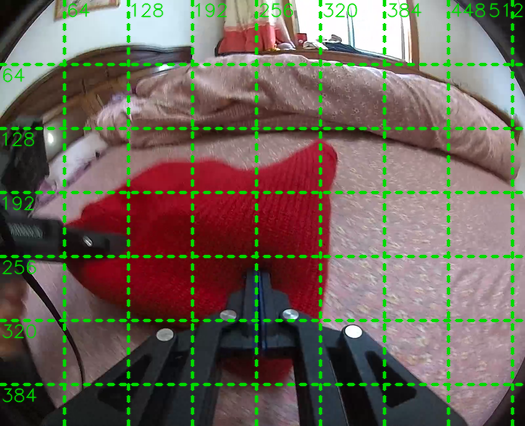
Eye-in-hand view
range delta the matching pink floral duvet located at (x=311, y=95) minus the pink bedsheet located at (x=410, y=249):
0.165 m
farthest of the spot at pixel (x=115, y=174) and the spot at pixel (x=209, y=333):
The spot at pixel (x=115, y=174)
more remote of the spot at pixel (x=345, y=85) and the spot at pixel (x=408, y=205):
The spot at pixel (x=345, y=85)
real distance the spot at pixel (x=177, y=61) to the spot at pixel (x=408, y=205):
2.041 m
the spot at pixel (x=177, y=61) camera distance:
1.293 m
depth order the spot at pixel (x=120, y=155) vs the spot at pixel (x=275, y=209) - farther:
The spot at pixel (x=120, y=155)
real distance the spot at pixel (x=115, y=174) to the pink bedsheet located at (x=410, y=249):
0.590 m
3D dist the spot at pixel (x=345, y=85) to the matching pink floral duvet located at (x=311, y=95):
0.074 m
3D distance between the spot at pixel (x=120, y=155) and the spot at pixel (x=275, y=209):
0.630 m
